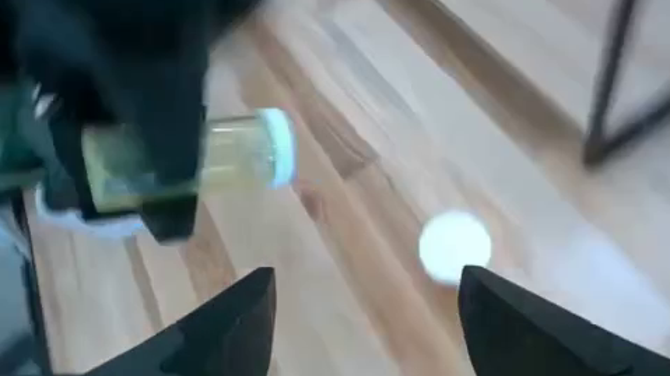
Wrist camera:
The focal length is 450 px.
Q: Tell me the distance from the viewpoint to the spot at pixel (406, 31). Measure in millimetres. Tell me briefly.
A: 448 mm or so.
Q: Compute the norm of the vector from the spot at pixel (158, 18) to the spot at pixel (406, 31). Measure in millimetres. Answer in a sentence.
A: It's about 344 mm.
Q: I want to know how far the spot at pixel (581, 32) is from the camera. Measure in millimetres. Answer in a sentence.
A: It's 357 mm away.
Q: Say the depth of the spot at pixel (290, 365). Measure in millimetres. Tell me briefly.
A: Close to 365 mm.
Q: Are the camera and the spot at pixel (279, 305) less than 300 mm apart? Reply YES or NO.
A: NO.
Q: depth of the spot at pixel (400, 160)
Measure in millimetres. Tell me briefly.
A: Looks like 398 mm.
